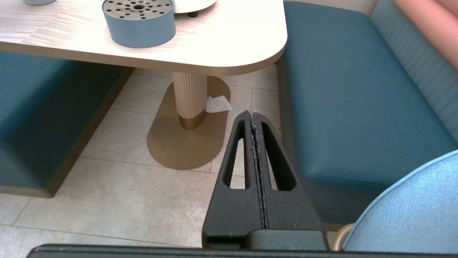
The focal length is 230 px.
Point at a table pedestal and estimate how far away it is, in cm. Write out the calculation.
Pixel: (188, 129)
Edges: (155, 116), (225, 127)
Size in pixels = √((225 - 155)² + (127 - 116)²) = 71 px
Actual size ≈ 38.1 cm
Distance from the camera = focal length × actual size / size in pixels = 230 × 38.1 / 71 = 123.4 cm
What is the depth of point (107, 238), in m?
0.853
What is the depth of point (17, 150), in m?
0.713
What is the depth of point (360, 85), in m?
0.840
